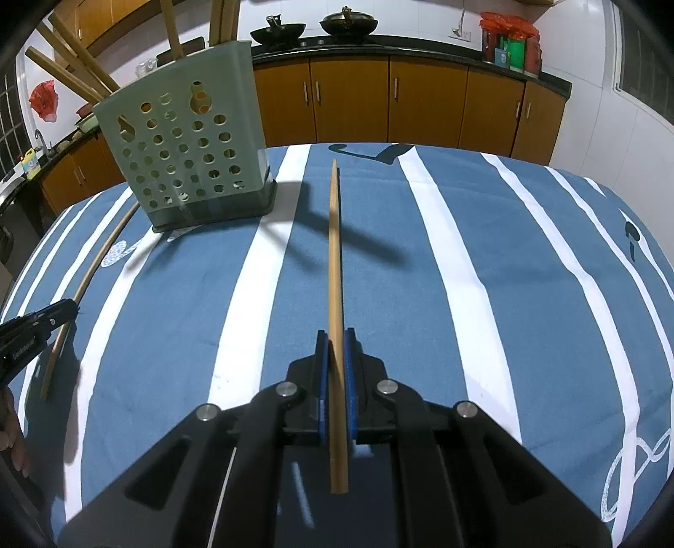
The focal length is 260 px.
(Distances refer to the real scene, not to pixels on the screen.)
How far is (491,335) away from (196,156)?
9.49 inches

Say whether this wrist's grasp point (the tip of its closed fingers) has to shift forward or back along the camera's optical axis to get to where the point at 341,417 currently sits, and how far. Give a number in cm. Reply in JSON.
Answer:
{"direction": "back", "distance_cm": 2.8}

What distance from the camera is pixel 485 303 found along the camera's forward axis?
147 mm

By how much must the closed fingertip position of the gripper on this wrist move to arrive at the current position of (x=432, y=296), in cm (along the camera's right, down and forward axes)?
(6.0, -2.3, 2.4)

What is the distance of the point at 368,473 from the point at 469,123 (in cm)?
159.6

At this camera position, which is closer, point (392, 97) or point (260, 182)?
point (260, 182)

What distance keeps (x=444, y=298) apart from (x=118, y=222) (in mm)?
368

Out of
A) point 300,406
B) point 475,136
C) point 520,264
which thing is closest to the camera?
point 300,406

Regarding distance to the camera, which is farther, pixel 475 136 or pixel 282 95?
pixel 475 136

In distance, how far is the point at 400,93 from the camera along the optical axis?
1059 mm

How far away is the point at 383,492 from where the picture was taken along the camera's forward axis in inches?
3.33

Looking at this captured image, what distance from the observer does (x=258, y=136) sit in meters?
0.181

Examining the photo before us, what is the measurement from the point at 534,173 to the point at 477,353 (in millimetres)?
326

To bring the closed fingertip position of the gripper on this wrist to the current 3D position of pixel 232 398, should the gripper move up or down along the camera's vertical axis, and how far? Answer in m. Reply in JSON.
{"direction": "down", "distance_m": 0.028}

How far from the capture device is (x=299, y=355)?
0.435 ft

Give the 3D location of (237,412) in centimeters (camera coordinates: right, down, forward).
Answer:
(-3.1, 4.4, 7.0)

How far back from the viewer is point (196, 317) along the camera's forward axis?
150 mm

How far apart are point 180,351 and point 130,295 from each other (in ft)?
0.281

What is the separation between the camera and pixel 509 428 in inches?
3.72

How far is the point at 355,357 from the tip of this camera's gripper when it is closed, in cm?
3.3

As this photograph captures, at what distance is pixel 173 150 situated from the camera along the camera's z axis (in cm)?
15.6

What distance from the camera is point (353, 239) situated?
18.9cm

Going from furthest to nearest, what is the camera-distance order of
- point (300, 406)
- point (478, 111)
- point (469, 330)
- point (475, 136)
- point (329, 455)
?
point (475, 136)
point (478, 111)
point (469, 330)
point (329, 455)
point (300, 406)

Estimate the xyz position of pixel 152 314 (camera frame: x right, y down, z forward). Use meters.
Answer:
(-0.133, 0.029, 0.152)

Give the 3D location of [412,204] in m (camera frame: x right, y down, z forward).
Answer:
(0.069, -0.063, 0.218)

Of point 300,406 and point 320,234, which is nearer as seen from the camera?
point 300,406

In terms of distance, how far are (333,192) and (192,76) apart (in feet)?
0.501
